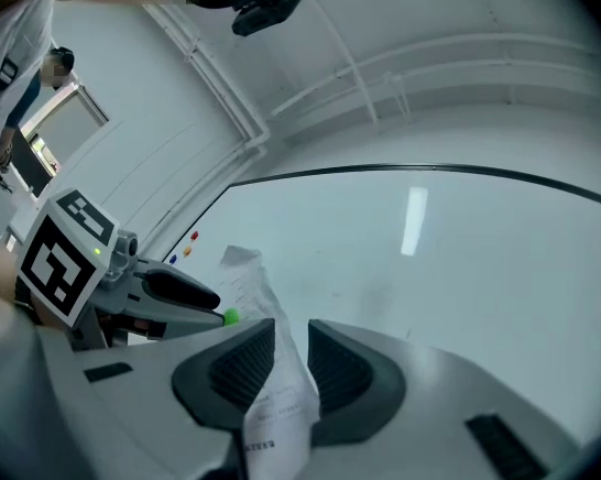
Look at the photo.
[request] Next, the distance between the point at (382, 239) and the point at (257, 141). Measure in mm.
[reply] 1940 mm
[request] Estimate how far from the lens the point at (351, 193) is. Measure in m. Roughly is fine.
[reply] Around 0.24 m.
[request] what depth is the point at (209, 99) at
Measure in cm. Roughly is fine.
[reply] Looks like 149 cm.
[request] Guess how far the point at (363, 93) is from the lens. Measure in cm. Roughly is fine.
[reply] It's about 104 cm away.
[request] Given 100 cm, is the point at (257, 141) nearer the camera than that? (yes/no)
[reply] no
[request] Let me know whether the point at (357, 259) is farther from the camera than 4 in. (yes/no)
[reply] yes
